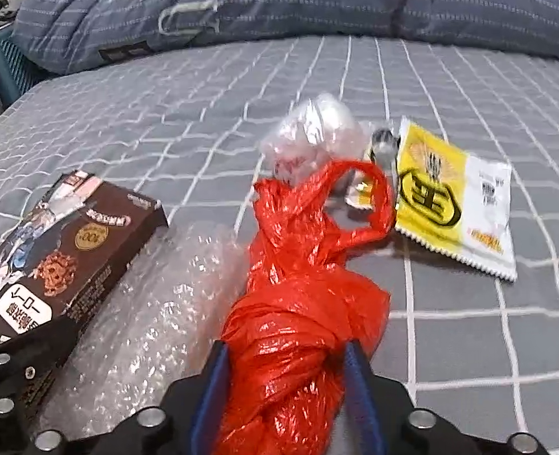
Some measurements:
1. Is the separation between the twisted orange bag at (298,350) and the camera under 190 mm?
Yes
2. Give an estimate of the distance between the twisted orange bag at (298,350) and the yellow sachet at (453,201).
Just about 138 mm.
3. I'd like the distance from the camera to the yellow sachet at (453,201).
Roughly 190 mm.
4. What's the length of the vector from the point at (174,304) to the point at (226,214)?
Close to 98 mm.
